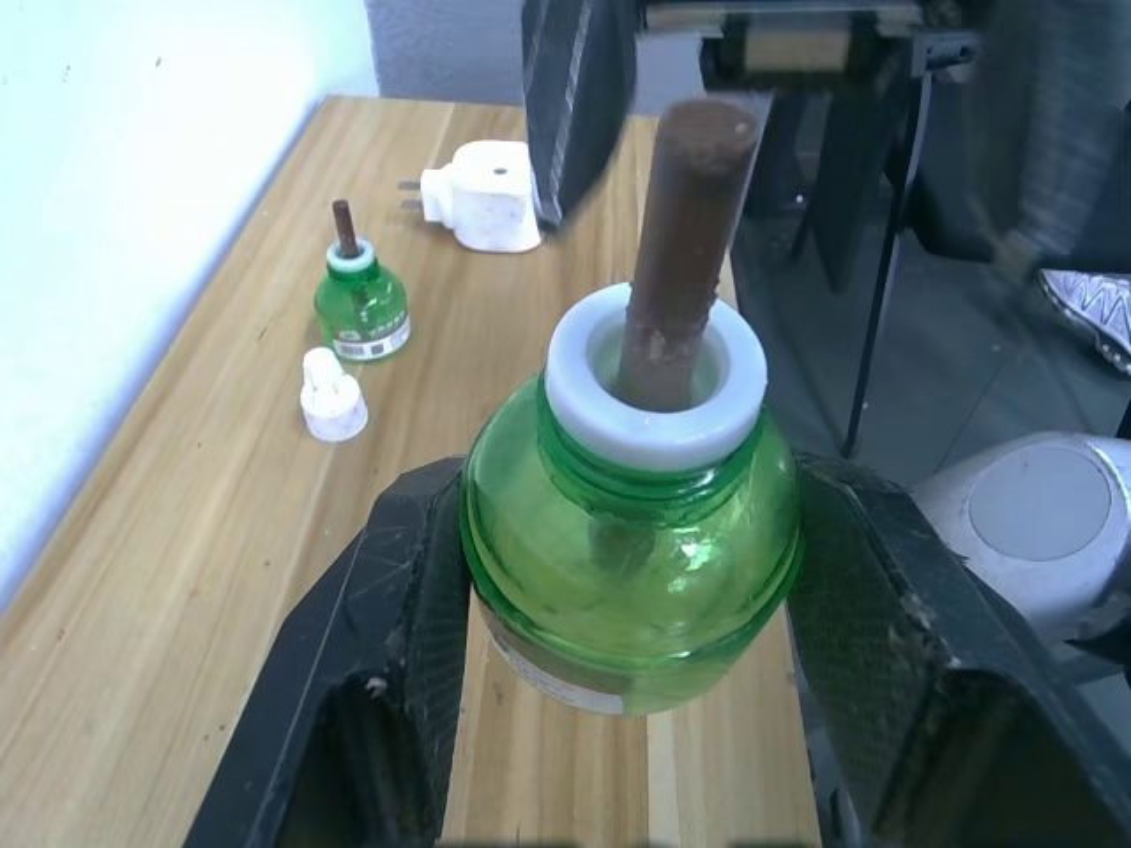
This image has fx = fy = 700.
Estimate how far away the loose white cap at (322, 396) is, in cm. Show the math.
Real size ≈ 2.6 cm
Edge pixels: (301, 404), (358, 385)
Apparent size = √((358 − 301)² + (404 − 385)²) = 60 px
Distance from the camera = focal length × real size ÷ apparent size = 700 × 2.6 ÷ 60 = 30.3 cm
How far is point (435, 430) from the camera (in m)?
0.318
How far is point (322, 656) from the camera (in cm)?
6.1
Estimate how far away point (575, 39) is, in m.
0.101
